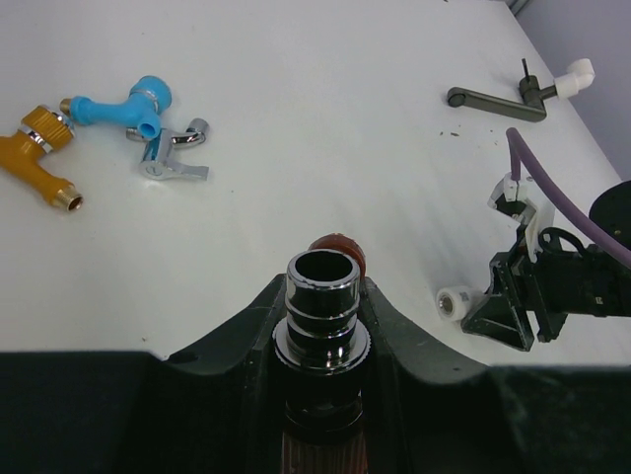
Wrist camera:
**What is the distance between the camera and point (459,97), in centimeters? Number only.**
59.6

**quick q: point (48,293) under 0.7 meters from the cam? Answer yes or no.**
Yes

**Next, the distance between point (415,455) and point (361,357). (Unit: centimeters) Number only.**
4.0

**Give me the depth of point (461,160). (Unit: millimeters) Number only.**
568

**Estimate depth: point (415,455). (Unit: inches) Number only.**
2.4

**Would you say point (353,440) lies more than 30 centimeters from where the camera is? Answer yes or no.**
No

